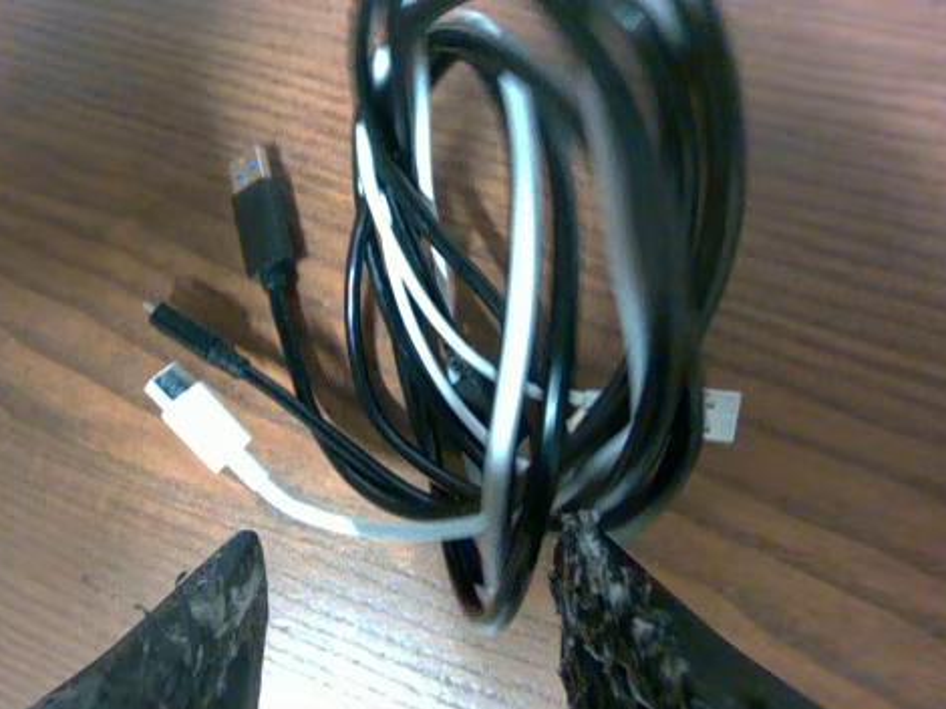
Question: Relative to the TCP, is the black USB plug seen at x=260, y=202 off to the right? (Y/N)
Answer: N.

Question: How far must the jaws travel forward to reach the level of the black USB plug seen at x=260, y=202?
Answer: Approx. 12.0 centimeters.

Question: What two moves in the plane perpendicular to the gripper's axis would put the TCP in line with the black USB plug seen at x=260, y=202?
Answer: Left 4.0 centimeters, up 3.4 centimeters.

